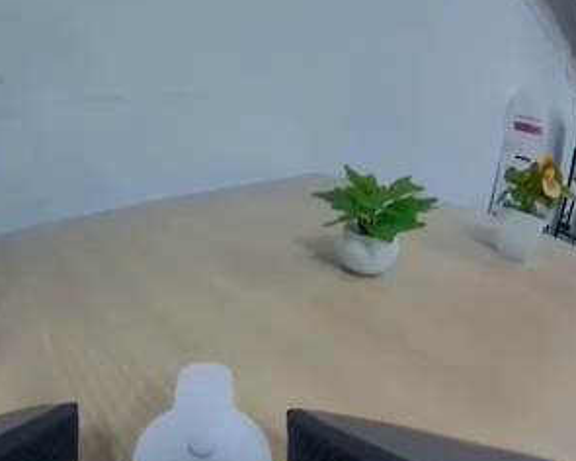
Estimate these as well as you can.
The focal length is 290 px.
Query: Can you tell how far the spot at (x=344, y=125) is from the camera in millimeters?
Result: 1081 mm.
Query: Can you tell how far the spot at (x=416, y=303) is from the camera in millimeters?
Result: 281 mm.
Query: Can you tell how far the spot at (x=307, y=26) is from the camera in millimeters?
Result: 882 mm.
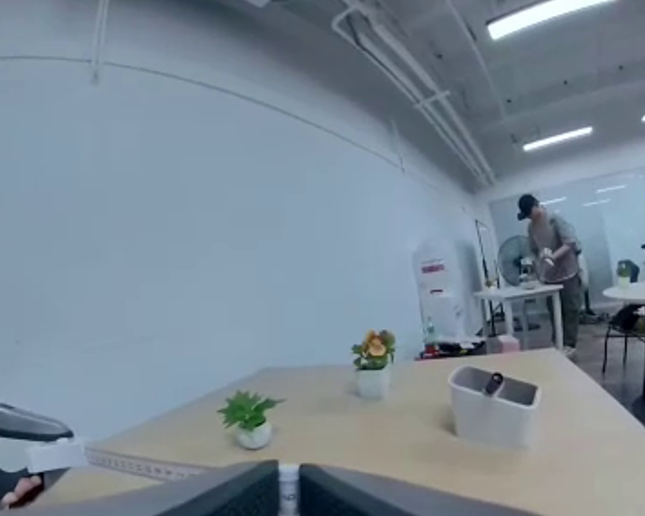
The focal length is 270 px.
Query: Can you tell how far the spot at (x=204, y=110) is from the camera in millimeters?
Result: 1285 mm.
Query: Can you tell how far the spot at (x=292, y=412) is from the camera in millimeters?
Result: 536 mm.
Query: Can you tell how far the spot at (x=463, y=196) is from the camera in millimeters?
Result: 5227 mm.
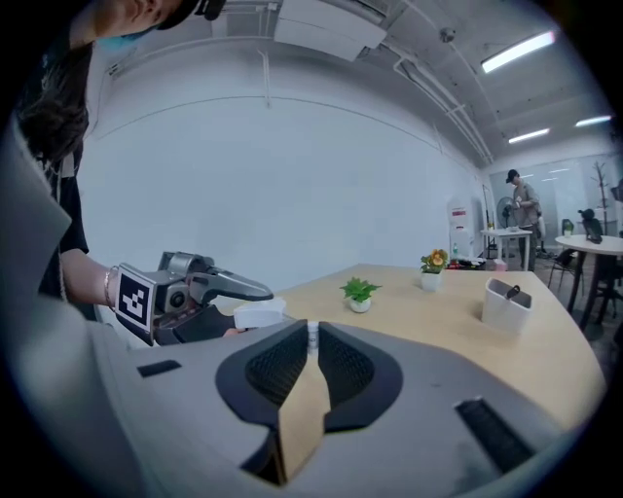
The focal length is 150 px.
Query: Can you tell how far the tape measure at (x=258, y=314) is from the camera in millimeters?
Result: 142 mm.
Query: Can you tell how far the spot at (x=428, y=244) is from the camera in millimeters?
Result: 1496 mm.
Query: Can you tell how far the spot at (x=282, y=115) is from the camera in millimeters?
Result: 934 mm.
